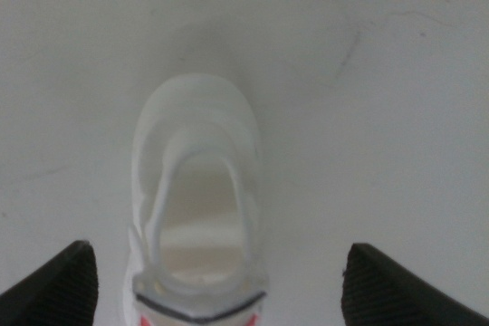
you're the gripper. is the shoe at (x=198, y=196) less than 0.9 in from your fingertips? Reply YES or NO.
NO
